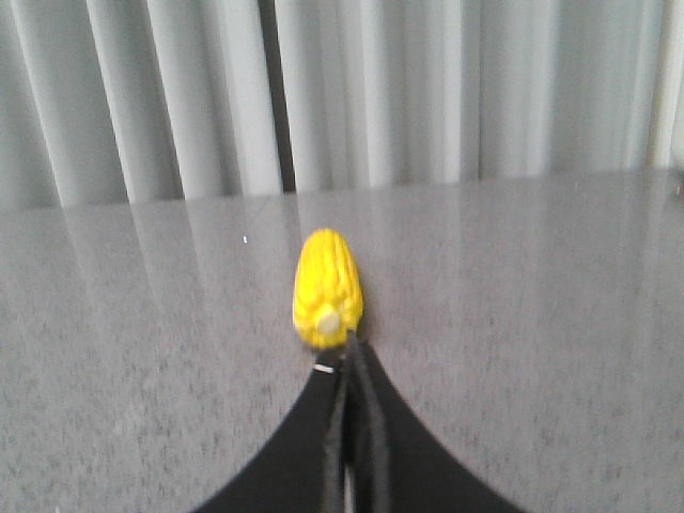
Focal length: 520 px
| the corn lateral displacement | 0.4 in to the left |
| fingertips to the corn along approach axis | 8.4 in |
